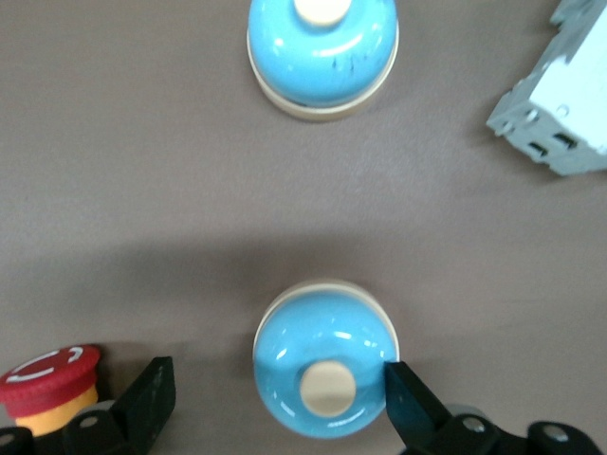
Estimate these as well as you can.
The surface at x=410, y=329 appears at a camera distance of 16.8 centimetres.
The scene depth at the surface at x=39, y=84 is 16.9 centimetres.
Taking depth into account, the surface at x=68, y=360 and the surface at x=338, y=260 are 12.4 centimetres apart.
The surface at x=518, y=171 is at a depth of 16.3 centimetres.
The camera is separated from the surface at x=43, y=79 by 16.9 centimetres.
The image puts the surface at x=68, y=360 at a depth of 15.5 centimetres.
